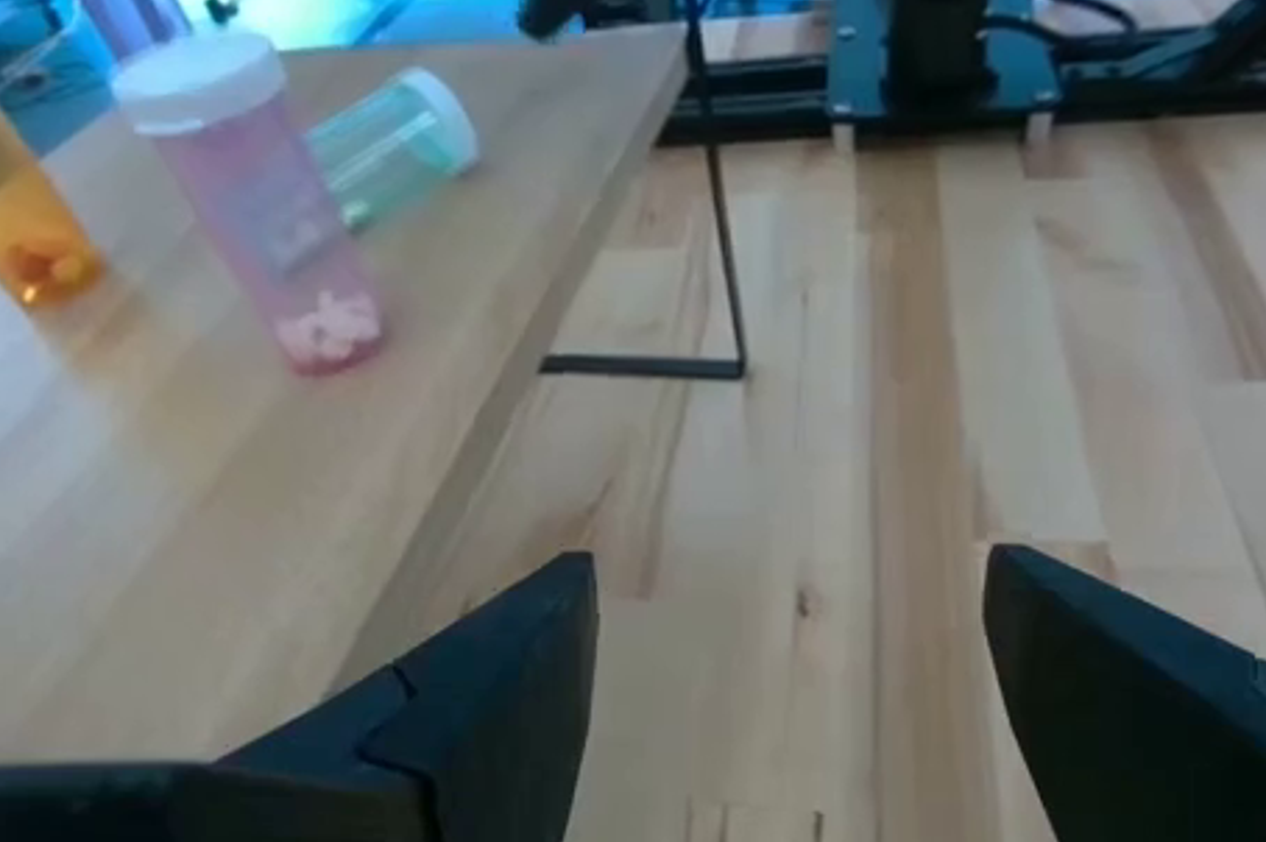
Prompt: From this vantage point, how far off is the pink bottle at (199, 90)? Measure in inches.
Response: 5.8

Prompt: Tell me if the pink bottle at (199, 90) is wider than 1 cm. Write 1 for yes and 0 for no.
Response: 1

